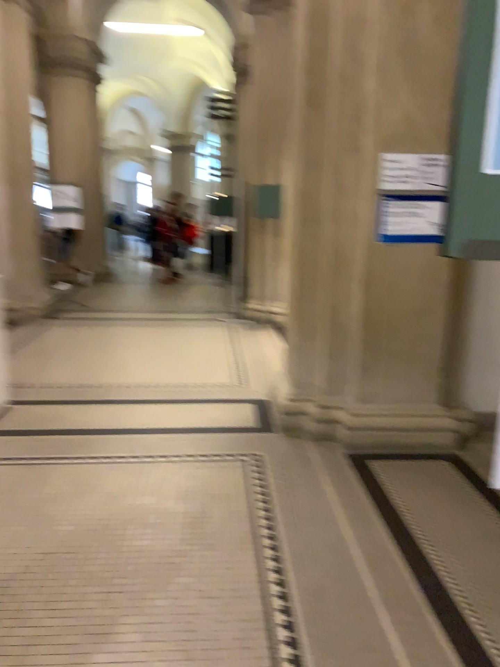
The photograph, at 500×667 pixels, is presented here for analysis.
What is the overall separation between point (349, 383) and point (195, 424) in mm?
1111

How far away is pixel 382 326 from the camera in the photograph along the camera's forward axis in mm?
3494

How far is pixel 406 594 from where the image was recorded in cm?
219

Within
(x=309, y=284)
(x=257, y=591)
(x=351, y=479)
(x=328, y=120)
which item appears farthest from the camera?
(x=309, y=284)

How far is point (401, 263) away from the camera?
3.41 metres

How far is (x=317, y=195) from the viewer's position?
356 cm

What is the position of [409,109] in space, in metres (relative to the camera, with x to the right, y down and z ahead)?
(0.92, -1.29, 3.23)

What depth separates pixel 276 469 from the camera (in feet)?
10.6

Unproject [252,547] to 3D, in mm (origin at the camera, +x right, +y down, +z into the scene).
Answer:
(7, 958, 2465)

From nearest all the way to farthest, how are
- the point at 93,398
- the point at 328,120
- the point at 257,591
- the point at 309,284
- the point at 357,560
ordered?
the point at 257,591 → the point at 357,560 → the point at 328,120 → the point at 309,284 → the point at 93,398

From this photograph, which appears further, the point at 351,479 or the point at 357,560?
the point at 351,479

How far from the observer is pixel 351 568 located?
234 centimetres

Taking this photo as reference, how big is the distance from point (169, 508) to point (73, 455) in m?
0.89

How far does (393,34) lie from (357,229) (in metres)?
1.10

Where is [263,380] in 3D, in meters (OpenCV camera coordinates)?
(0.10, 0.43, 4.86)

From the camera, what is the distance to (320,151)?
3500 millimetres

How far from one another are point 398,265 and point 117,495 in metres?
2.11

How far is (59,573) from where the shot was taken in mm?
2275

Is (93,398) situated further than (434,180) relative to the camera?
Yes

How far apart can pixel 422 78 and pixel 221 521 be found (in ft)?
8.77

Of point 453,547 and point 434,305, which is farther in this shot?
point 434,305

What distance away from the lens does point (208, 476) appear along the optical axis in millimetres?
3113

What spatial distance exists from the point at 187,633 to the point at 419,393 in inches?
87.1
